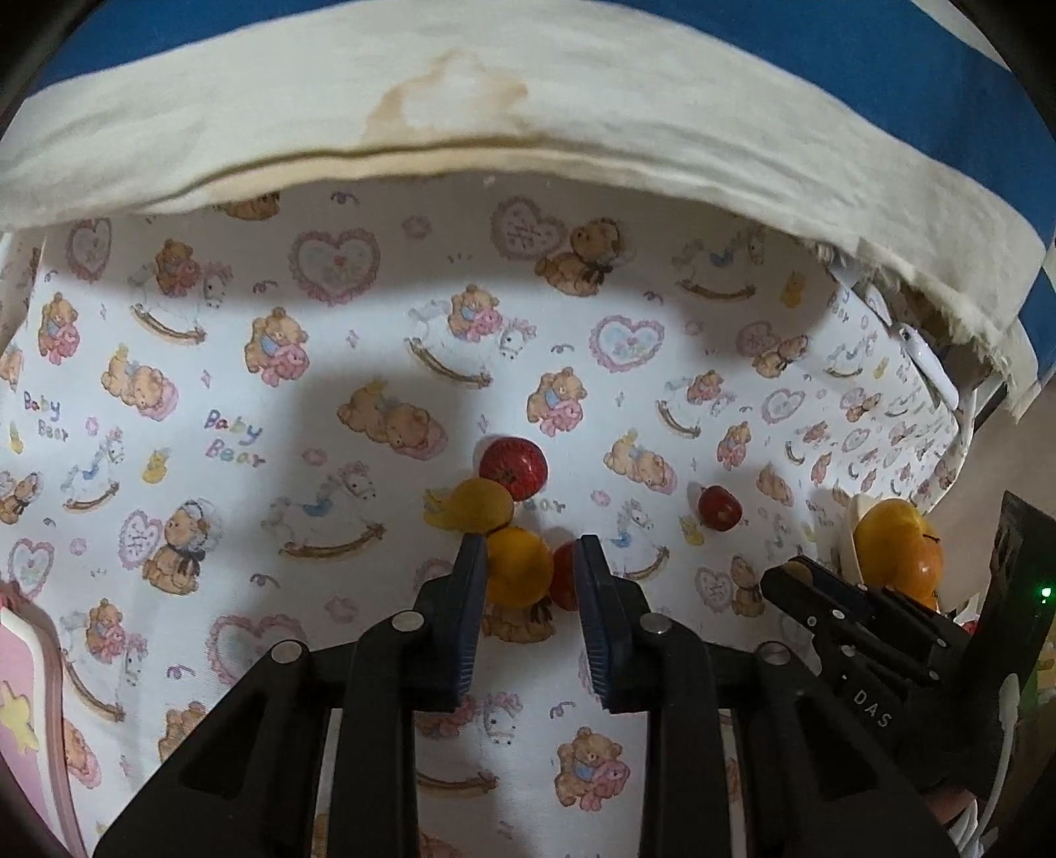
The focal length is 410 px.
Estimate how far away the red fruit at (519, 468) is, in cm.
16.5
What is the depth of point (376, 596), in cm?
12.6
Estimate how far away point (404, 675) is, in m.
0.063
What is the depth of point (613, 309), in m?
0.167
